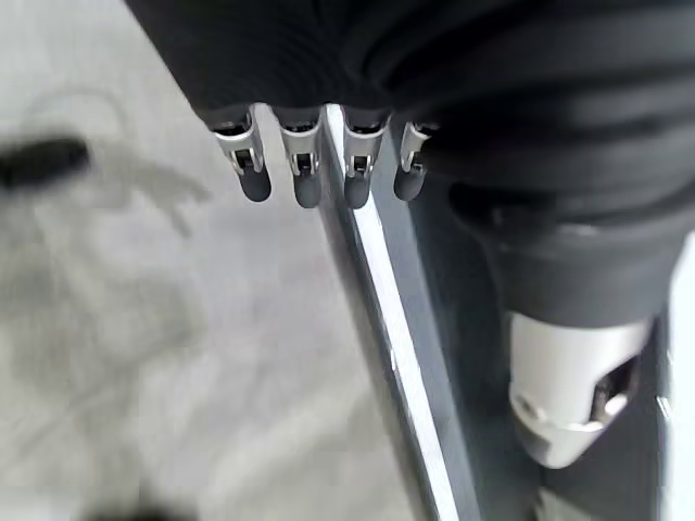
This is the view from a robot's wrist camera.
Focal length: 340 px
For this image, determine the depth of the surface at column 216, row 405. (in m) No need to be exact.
0.58
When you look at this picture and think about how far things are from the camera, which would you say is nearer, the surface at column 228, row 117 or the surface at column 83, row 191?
surface at column 228, row 117
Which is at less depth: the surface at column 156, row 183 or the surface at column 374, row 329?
surface at column 156, row 183
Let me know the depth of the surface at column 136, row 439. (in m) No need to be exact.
0.53
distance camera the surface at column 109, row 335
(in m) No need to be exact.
0.50
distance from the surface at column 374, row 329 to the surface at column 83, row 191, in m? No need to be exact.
0.54
